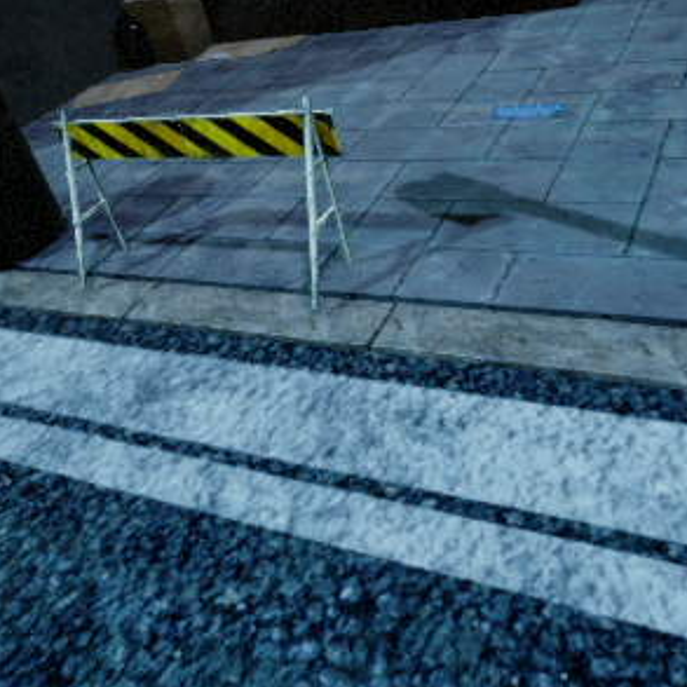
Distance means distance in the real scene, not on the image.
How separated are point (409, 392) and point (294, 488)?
1.80 feet

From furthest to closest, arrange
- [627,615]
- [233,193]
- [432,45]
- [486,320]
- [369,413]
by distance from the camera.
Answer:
[432,45] > [233,193] > [486,320] > [369,413] > [627,615]

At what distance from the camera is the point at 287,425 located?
2.59 m

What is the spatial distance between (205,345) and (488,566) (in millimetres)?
1633

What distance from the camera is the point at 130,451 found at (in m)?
2.69

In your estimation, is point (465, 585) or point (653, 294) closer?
point (465, 585)

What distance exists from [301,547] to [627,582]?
0.88m

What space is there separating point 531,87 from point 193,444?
303 centimetres

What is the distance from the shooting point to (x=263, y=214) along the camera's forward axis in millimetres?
3851

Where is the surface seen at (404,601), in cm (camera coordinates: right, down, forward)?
(16, 66, 194)

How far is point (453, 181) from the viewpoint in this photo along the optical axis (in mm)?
3649

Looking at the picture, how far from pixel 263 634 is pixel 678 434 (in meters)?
1.31

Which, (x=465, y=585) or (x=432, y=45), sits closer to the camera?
(x=465, y=585)

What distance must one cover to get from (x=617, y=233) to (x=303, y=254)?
53.5 inches

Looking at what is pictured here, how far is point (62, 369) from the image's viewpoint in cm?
322

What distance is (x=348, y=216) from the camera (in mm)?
3614

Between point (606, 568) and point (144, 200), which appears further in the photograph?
point (144, 200)

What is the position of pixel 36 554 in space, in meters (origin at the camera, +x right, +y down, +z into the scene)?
(-0.96, 0.66, 2.40)

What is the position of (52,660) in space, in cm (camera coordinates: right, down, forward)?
(-78, 85, 207)

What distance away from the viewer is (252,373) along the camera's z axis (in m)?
2.93

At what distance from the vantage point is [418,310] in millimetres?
2912

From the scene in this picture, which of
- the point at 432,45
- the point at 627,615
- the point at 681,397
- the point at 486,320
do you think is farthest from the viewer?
the point at 432,45

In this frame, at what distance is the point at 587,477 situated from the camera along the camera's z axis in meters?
2.11
